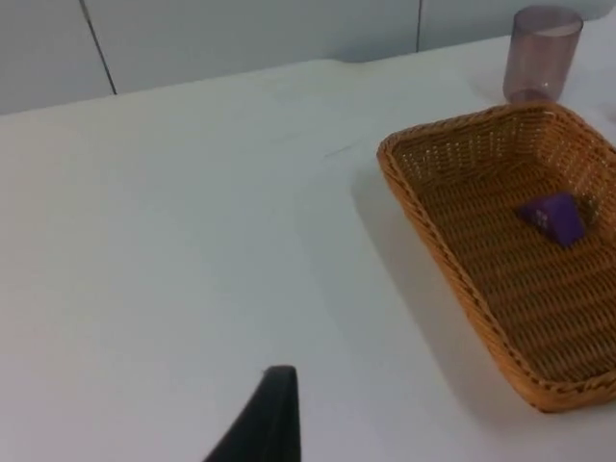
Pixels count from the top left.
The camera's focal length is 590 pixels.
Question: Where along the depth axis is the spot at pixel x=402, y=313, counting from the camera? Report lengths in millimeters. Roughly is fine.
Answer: 496 millimeters.

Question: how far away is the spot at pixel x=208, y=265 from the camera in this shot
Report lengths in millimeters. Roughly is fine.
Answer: 546 millimeters.

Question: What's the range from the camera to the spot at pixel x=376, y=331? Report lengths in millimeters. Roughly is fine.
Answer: 485 millimeters.

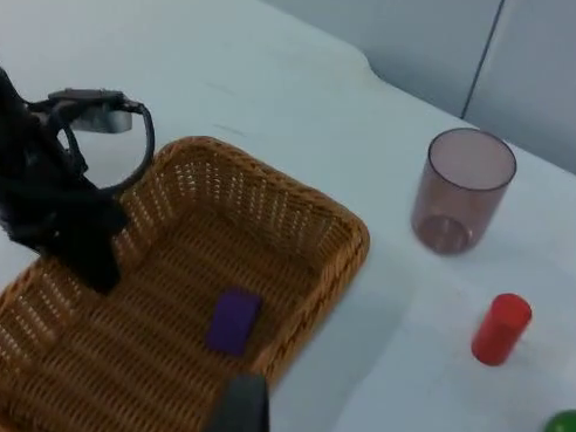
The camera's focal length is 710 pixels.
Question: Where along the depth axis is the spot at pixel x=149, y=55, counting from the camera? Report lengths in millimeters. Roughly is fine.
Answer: 780 millimeters.

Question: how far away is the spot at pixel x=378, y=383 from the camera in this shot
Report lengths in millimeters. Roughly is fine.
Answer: 543 millimeters.

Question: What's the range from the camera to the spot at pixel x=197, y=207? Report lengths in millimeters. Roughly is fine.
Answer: 632 millimeters.

